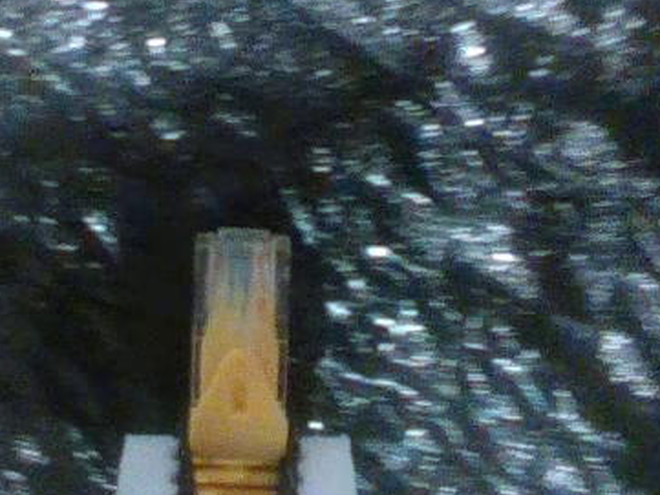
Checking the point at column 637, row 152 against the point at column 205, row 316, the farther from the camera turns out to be the point at column 637, row 152.
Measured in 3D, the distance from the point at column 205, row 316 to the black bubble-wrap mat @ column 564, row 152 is 5 cm.
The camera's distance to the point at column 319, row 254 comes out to 15 cm.
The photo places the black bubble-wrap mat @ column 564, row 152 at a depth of 15 cm.
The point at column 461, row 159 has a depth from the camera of 15 cm.
